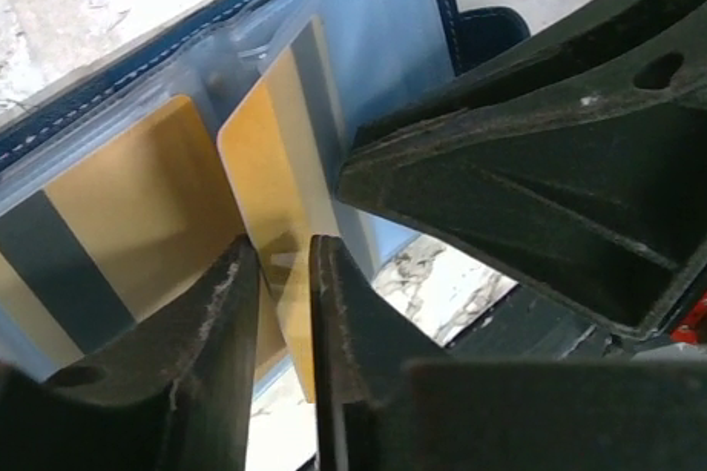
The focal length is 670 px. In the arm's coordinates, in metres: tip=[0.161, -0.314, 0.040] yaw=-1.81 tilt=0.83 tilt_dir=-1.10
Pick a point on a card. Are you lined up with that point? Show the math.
Card: at (105, 243)
Going straight down, the gripper lands at: (286, 248)
Offset right in the picture ≈ -0.034 m
Offset up in the picture ≈ 0.006 m
Picture right, in the arm's axes = (cos(yaw), sin(yaw)) = (cos(-1.81), sin(-1.81)) = (-0.237, -0.972)
Picture up, in the arm's axes = (-sin(yaw), cos(yaw)) = (0.972, -0.237)
Move = offset right · picture right + offset up · picture up = -0.034 · (-0.237, -0.972) + 0.006 · (0.972, -0.237) = (0.014, 0.032) m
Target = tip + move = (0.161, -0.314) + (0.014, 0.032) = (0.175, -0.282) m
Distance to move = √(0.014² + 0.032²) = 0.035 m
Lined up (within 0.02 m)? 0.035 ≥ 0.02, so no
